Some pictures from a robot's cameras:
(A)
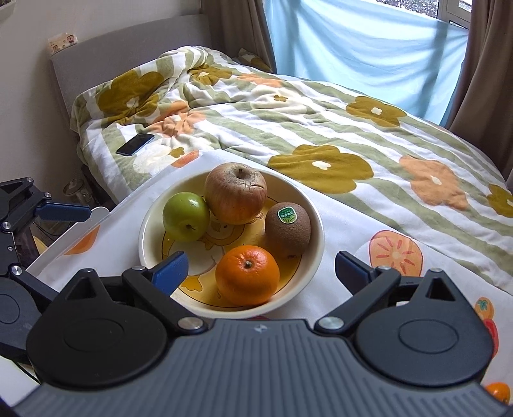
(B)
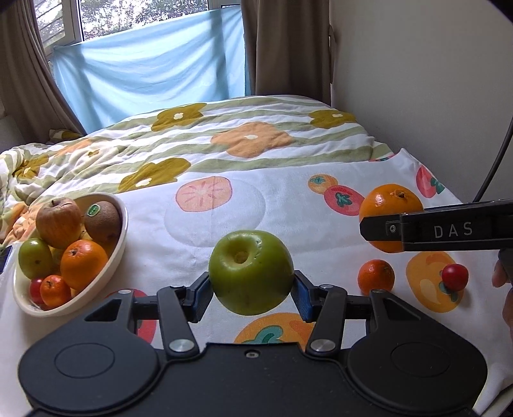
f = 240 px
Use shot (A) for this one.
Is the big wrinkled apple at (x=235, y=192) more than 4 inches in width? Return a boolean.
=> false
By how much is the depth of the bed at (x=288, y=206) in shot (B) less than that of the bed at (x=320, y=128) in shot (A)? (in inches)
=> 22.0
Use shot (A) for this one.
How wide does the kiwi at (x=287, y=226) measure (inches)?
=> 1.9
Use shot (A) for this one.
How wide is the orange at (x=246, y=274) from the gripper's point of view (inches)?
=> 2.3
